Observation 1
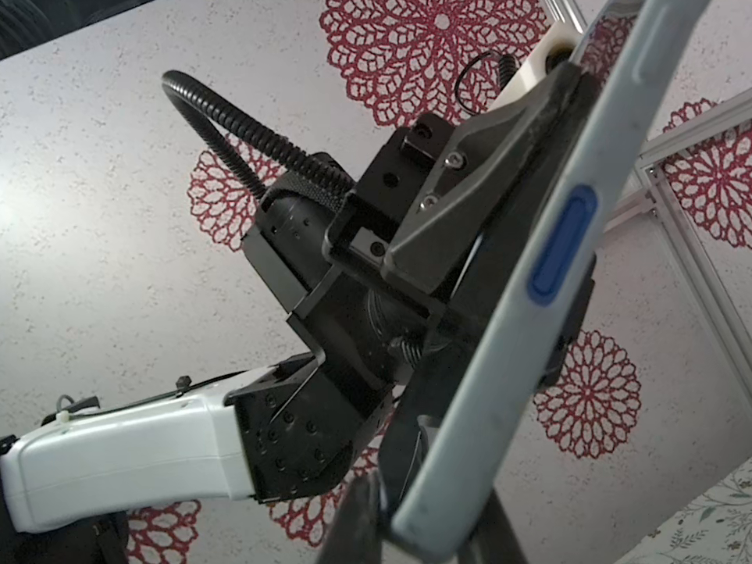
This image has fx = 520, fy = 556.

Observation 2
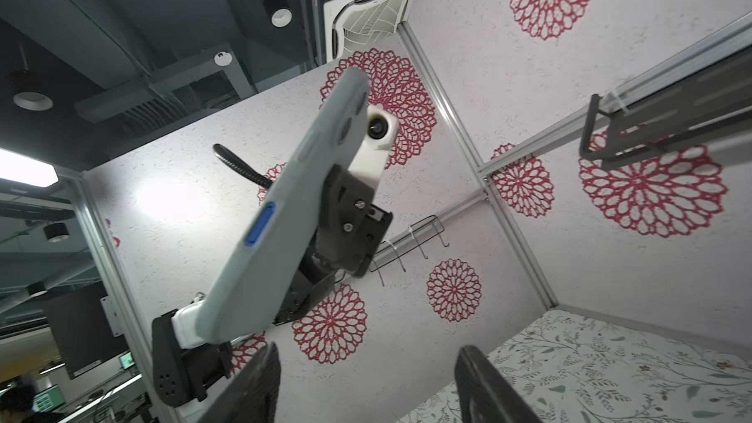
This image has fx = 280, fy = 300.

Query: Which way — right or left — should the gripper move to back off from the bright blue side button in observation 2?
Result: right
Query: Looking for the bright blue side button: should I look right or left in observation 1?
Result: right
